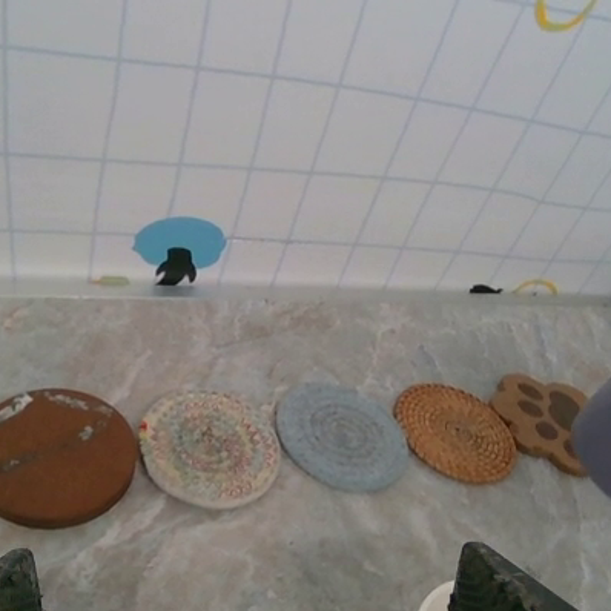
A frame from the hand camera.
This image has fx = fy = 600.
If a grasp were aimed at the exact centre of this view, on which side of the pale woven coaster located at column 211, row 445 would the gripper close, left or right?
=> right
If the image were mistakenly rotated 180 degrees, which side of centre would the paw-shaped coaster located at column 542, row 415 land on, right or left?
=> left
